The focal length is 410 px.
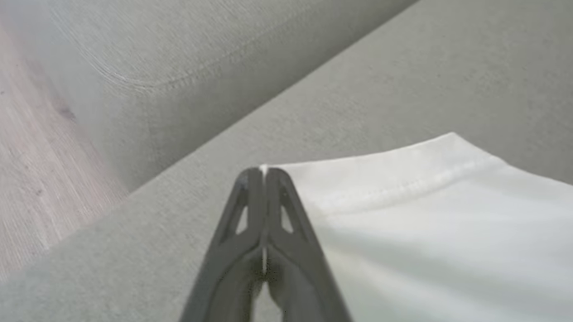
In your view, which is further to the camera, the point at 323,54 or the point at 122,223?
the point at 323,54

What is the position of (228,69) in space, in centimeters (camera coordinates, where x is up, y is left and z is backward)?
(9.4, 5.9, -40.5)

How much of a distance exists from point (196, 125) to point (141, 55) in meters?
0.088

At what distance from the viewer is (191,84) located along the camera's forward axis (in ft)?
1.286

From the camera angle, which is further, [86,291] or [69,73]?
[69,73]

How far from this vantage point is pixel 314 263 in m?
0.076

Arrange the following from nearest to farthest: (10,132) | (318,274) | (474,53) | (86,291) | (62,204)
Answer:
(318,274)
(86,291)
(474,53)
(62,204)
(10,132)

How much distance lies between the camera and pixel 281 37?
1.406 feet

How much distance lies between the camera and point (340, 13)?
46.2 centimetres

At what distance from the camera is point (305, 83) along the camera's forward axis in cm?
34.0

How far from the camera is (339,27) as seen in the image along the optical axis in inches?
18.34

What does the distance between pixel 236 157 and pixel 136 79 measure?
0.560 ft

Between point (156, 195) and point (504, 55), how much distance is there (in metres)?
0.282

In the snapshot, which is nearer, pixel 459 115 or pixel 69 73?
pixel 459 115

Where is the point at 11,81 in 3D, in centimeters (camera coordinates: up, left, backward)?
(18.3, 63.4, -87.9)

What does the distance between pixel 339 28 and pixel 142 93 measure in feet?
0.768

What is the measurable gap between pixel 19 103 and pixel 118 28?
0.589 metres

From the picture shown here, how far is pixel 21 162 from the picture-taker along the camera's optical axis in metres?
0.746

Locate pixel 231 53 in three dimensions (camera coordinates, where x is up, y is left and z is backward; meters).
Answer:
(0.110, 0.056, -0.404)

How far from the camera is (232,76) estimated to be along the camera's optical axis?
0.409 m

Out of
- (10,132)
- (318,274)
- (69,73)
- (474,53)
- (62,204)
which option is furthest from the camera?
(10,132)

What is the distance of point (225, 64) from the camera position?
1.321 ft

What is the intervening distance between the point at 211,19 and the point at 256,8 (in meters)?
0.050
